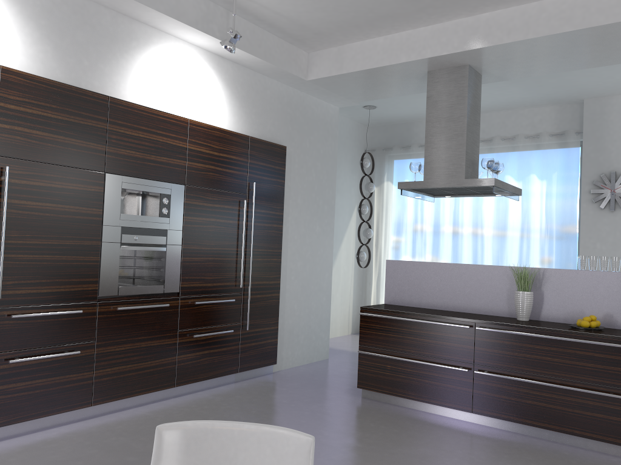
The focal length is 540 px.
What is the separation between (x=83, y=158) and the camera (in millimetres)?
4018

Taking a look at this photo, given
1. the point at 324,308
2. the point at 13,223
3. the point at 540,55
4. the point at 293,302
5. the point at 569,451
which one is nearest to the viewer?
the point at 13,223

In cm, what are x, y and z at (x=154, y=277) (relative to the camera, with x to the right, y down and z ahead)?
(-132, 38, 455)

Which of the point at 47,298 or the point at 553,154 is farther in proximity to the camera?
the point at 553,154

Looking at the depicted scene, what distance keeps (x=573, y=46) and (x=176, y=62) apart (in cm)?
344

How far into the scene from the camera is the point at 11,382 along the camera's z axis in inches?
143

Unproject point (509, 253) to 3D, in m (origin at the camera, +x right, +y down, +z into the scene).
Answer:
(2.82, 0.30, 7.64)

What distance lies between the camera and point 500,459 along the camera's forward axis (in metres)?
3.66

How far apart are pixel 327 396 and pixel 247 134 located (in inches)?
107

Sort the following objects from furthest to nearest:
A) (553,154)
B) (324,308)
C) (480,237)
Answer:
1. (480,237)
2. (553,154)
3. (324,308)

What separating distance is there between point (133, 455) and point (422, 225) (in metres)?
5.97

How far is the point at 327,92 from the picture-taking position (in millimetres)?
6258

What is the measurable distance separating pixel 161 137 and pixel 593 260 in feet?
12.2

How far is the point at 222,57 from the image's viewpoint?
5218mm

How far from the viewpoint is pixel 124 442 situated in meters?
3.68

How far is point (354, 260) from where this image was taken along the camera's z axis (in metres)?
8.89

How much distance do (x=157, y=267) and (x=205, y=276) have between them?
0.55 m

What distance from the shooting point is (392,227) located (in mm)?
8720

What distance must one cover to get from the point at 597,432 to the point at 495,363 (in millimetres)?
825

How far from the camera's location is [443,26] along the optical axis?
4.92 m

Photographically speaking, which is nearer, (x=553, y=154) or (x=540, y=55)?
(x=540, y=55)

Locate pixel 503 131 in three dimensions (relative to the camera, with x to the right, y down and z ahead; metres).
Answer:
(2.81, -1.48, 7.83)
